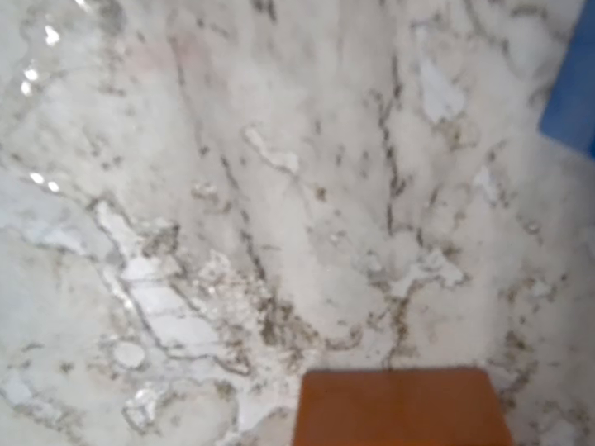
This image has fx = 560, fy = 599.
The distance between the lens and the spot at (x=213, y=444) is 97 mm.
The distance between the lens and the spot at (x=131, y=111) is 84 mm.
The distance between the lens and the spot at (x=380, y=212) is 84 mm.
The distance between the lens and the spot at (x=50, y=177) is 87 mm.
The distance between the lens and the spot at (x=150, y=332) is 93 mm.
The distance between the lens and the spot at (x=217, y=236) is 87 mm.
